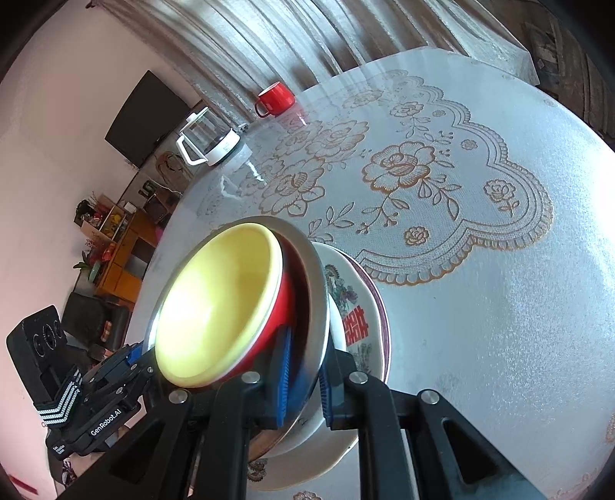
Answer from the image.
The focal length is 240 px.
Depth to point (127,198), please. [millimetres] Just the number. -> 2387
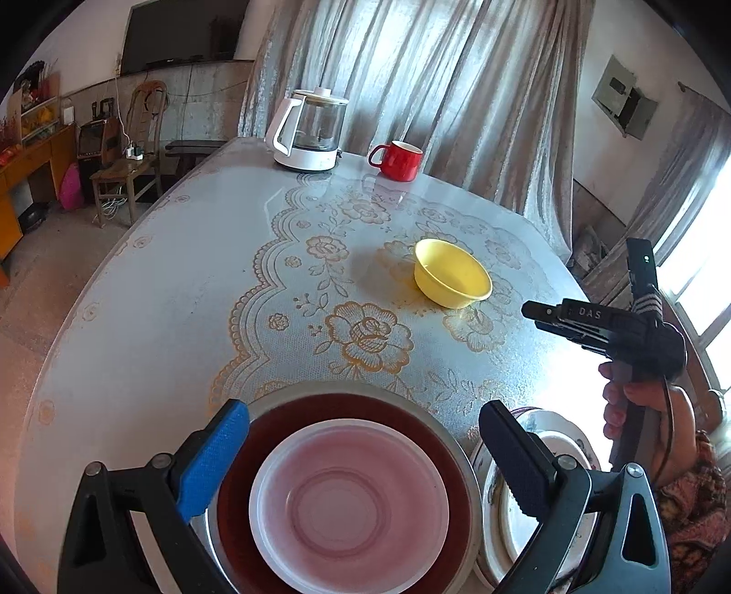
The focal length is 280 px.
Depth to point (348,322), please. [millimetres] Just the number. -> 292
